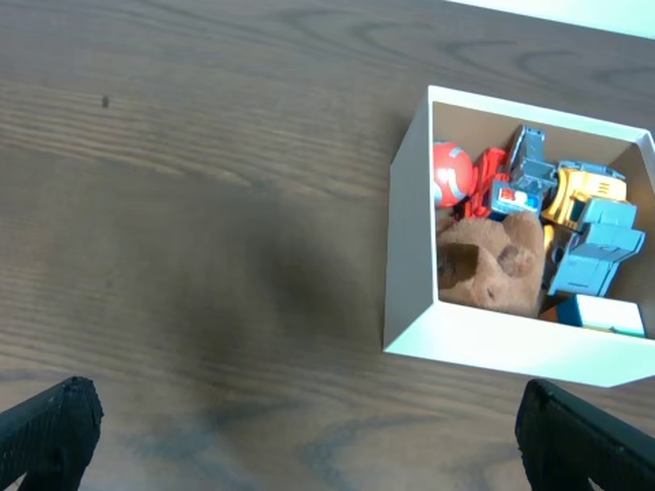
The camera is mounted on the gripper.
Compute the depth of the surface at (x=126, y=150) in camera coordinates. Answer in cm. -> 39 cm
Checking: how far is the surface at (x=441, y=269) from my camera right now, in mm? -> 301 mm
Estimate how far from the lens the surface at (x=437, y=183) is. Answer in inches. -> 14 in
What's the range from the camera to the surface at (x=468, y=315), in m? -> 0.26 m
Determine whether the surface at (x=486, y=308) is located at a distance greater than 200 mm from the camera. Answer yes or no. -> yes
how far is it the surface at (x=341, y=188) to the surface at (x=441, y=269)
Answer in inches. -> 6 in
